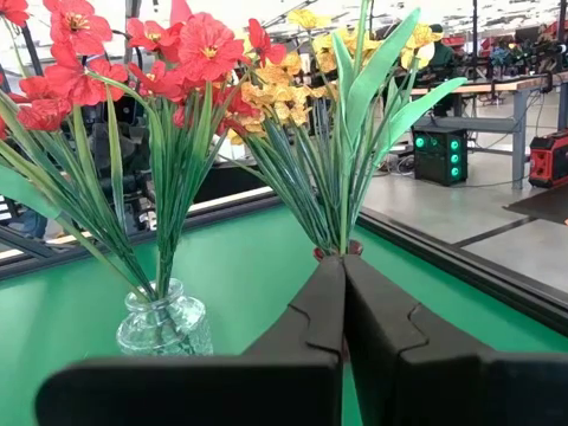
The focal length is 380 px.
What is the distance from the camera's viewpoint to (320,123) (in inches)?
12.16

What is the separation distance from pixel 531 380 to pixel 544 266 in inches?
96.94

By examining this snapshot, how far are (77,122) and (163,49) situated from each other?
0.072 m

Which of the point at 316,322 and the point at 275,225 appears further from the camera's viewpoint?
the point at 275,225

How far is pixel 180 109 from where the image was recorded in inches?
10.56

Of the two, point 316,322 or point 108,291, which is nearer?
point 316,322

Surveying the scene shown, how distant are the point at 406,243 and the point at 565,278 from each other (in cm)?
189.2

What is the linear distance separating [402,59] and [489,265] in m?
0.282

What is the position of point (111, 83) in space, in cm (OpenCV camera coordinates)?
(-10.5, -7.9, 23.4)

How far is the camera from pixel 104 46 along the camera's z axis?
0.745 ft

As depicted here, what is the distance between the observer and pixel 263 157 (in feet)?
1.085

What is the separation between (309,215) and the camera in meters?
0.330

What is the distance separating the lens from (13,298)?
594 millimetres

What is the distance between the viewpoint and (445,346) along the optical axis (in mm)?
57

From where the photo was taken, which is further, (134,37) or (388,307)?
(134,37)

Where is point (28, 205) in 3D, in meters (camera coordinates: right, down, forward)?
(-0.166, -0.005, 0.252)

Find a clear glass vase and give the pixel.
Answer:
(163, 328)

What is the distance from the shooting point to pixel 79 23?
0.217 metres

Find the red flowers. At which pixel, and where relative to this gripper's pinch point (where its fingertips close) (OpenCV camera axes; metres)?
[92, 84], offset (-0.130, -0.096, 0.124)
